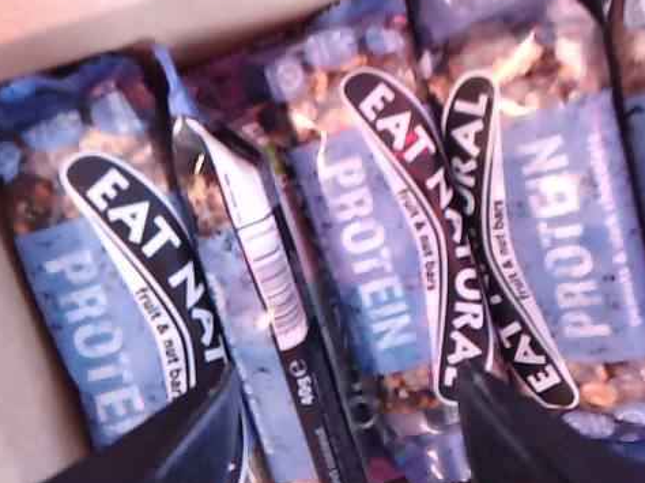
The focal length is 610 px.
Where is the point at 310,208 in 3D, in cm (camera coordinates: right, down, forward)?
(-0.3, -0.9, 16.1)

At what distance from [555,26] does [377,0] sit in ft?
0.138

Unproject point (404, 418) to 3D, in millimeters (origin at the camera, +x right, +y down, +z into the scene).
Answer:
(23, 49, 171)

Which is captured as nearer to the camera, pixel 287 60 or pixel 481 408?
pixel 481 408

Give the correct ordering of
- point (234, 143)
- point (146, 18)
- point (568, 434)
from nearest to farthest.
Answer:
point (568, 434), point (146, 18), point (234, 143)

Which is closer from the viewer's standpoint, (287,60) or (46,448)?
(46,448)

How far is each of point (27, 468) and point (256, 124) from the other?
0.096 meters

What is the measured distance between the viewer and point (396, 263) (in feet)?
0.518

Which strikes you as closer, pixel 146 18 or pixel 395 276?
pixel 146 18

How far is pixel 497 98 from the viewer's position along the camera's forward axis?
14.8 centimetres

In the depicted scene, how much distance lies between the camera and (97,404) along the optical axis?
0.143 meters

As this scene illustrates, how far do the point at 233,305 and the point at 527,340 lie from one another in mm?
77

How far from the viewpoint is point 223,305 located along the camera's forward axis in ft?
0.478

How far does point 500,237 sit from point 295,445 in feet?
0.239

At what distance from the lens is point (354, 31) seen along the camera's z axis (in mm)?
152

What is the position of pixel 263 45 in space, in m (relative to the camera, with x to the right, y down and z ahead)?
(-0.016, -0.052, 0.164)

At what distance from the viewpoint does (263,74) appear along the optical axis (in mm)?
163

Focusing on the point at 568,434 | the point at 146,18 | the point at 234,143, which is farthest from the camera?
the point at 234,143

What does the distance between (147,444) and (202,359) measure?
1.83 inches

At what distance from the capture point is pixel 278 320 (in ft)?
0.477

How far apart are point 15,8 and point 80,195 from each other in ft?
0.136

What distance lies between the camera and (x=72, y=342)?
0.463 ft

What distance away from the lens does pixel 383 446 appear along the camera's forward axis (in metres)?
0.177
